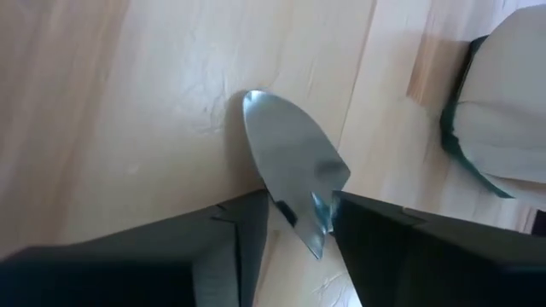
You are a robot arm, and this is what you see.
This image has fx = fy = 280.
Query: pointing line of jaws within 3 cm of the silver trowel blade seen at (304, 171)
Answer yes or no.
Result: yes
